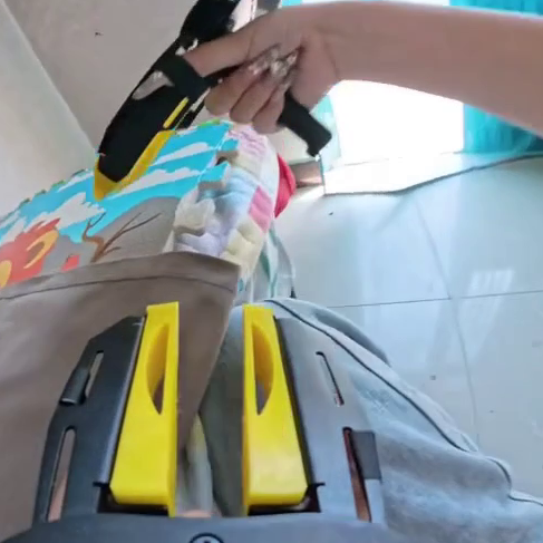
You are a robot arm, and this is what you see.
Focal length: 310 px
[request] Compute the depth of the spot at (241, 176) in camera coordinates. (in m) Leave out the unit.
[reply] 0.477
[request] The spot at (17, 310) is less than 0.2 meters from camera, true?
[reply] no
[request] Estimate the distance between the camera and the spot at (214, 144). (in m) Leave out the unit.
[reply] 0.521
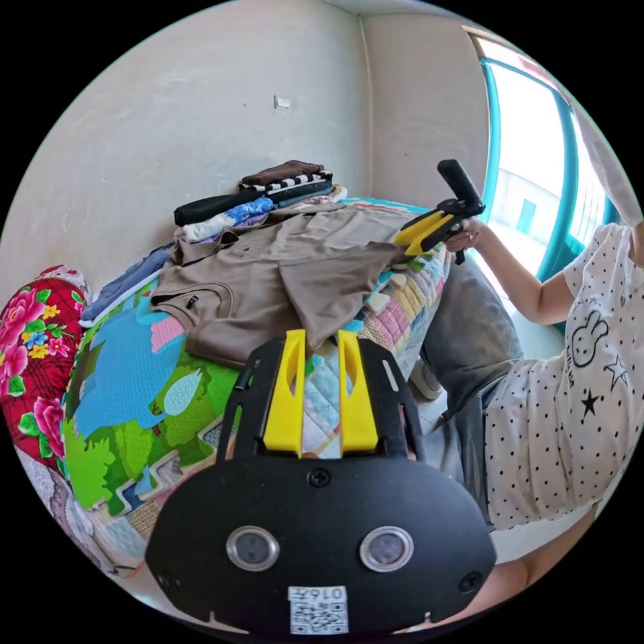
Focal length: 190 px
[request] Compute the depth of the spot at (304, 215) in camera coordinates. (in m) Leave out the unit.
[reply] 0.770
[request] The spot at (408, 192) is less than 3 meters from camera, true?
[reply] yes
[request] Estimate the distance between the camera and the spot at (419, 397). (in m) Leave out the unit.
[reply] 0.831
